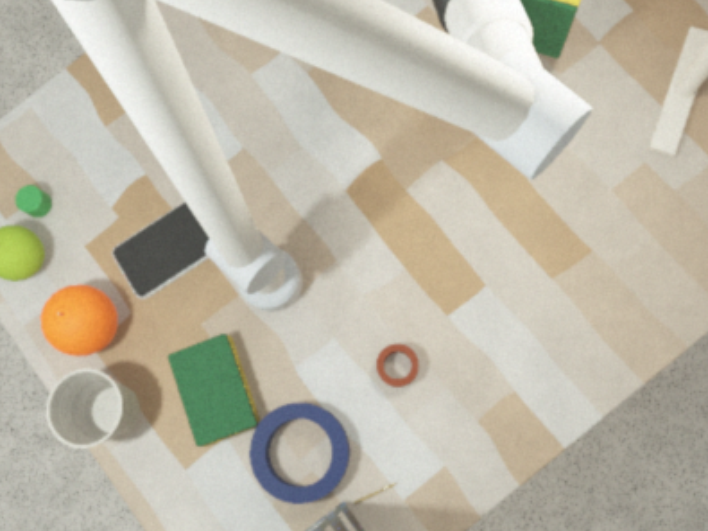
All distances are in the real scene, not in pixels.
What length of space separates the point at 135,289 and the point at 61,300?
0.298 ft

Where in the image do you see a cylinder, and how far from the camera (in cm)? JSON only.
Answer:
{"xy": [33, 201], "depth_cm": 84.7}

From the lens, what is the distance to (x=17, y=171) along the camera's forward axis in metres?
0.889

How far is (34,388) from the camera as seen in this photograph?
144.0 centimetres

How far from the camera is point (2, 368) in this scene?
145.7 centimetres

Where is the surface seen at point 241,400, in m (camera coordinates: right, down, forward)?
(-0.129, 0.155, 0.762)

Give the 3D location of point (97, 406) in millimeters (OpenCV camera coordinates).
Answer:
(-308, 169, 801)

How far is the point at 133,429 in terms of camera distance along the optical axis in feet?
2.608

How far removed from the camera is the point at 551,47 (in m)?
0.776

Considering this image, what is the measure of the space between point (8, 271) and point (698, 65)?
0.814 meters

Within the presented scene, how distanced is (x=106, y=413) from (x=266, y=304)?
236mm

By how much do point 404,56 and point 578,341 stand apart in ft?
1.682

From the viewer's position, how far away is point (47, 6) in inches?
65.25

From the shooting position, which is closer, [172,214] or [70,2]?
[70,2]

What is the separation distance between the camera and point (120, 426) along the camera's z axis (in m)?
0.736

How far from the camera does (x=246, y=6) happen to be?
12.28 inches
